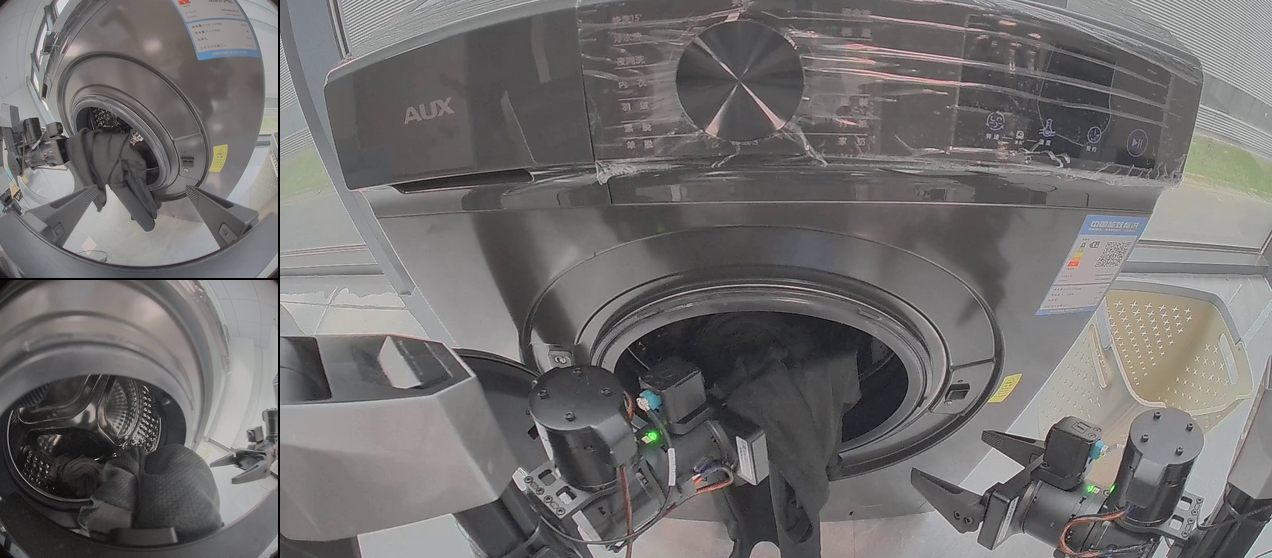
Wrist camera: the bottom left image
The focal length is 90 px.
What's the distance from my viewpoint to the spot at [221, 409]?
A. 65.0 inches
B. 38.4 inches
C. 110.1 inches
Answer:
A. 65.0 inches
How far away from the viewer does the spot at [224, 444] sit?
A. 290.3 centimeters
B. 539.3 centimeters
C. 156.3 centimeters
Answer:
C. 156.3 centimeters
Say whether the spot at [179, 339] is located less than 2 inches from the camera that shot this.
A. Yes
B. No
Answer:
B. No
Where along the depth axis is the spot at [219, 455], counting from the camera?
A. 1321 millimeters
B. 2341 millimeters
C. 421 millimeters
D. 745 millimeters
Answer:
A. 1321 millimeters
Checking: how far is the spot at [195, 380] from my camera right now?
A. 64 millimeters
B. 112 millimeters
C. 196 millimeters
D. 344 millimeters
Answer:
B. 112 millimeters
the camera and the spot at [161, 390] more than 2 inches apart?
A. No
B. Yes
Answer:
B. Yes
